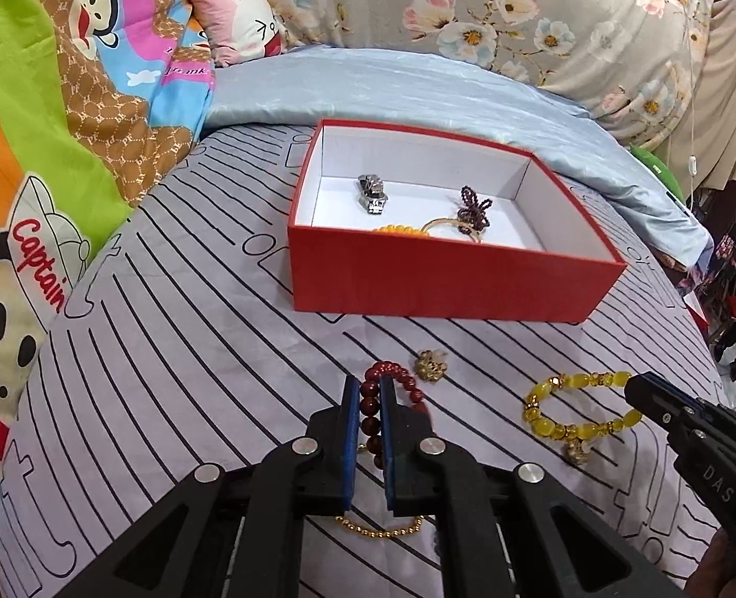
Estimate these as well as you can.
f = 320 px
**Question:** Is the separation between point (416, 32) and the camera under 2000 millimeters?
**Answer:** Yes

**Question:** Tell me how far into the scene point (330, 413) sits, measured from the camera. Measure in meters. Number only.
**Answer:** 0.096

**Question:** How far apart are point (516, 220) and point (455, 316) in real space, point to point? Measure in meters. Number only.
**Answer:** 0.172

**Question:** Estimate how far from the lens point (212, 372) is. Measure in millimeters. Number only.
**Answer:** 162

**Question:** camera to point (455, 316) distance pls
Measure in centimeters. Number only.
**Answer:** 20.6

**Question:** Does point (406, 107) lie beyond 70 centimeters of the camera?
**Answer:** No

